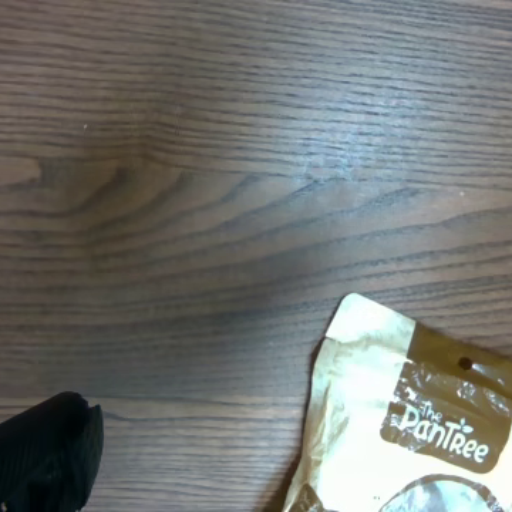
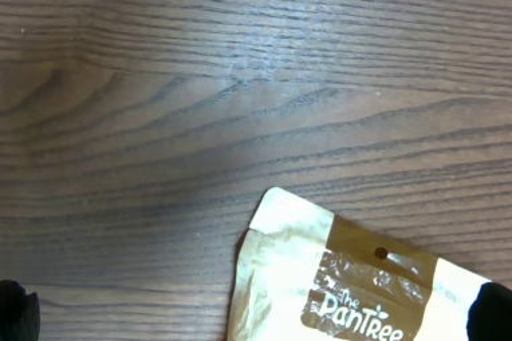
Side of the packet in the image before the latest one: right.
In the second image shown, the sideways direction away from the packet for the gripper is left.
